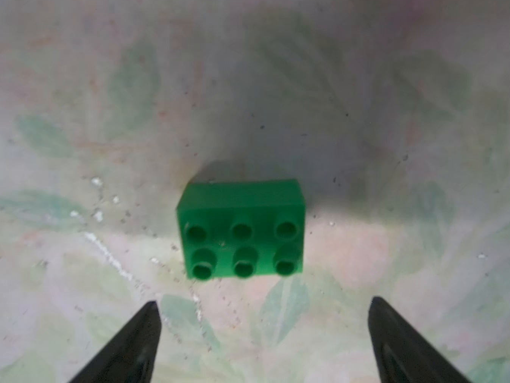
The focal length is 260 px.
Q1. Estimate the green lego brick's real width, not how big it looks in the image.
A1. roughly 1.7 inches

